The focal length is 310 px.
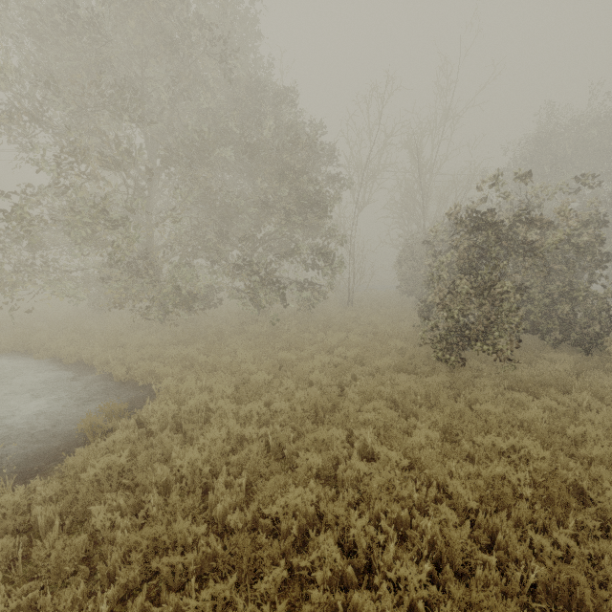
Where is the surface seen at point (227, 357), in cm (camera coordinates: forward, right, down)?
(1043, -269, 174)

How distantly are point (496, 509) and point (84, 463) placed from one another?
670 centimetres

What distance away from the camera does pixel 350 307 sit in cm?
2045

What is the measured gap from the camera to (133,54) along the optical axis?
11656mm

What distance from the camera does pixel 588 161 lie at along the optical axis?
2011cm

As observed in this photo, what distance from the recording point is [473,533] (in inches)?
165

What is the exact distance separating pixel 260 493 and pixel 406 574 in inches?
80.0

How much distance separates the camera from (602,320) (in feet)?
36.2

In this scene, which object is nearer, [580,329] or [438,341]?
[438,341]

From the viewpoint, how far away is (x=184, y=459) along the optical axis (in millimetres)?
4988

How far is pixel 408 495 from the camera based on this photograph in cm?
468

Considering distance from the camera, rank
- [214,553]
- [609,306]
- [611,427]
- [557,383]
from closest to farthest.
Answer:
[214,553] → [611,427] → [557,383] → [609,306]

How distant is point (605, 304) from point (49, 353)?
20515mm

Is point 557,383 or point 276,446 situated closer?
point 276,446

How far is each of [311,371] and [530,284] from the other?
826 centimetres

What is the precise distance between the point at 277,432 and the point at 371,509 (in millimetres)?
2618

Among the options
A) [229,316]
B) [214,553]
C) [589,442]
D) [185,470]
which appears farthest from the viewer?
[229,316]

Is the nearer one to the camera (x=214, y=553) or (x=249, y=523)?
(x=214, y=553)

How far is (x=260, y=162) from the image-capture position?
12.7 meters

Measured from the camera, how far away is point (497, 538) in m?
3.93

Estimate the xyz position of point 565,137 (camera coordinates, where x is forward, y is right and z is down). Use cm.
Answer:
(1945, 1650, -1073)

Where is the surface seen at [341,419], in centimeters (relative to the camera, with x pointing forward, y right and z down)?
(632, 74, 234)

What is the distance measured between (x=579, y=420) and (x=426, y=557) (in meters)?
5.07
